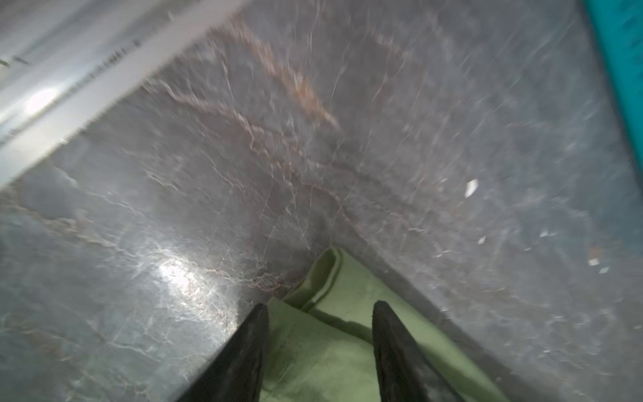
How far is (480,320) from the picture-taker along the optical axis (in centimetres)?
15.4

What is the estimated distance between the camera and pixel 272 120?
0.11 m

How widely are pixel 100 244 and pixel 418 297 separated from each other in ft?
0.56

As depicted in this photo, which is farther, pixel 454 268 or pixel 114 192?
pixel 454 268

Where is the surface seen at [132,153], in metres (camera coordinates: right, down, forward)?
(-0.086, -0.017, 0.102)

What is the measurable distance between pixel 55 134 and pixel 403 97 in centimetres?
16.6

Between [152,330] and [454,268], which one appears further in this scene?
[454,268]

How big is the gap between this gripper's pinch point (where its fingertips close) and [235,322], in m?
0.05

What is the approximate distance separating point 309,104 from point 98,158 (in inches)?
3.87

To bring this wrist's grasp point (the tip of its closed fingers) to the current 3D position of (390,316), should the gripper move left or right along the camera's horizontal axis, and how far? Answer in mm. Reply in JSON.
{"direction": "right", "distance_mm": 25}

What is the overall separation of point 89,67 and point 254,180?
0.08 meters

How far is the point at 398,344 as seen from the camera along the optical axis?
6.5 cm

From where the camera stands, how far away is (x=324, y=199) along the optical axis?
123mm

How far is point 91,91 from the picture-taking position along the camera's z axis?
0.10 meters

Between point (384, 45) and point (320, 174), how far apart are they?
75 millimetres

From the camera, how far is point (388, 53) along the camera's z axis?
0.12 m

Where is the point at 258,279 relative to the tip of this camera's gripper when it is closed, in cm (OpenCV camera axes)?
(-3.2, -0.8, 2.5)

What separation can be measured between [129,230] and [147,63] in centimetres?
7.2

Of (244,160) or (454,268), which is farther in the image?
(454,268)

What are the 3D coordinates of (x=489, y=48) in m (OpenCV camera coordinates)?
(0.103, -0.082, 0.137)

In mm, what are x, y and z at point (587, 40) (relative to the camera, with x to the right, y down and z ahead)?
(182, -97, 153)

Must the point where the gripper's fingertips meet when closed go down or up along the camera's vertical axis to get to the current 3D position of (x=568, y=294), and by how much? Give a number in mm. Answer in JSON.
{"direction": "down", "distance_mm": 22}

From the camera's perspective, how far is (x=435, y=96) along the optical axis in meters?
0.13

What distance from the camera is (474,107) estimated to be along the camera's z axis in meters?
0.14

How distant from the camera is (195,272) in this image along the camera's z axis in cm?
11.2
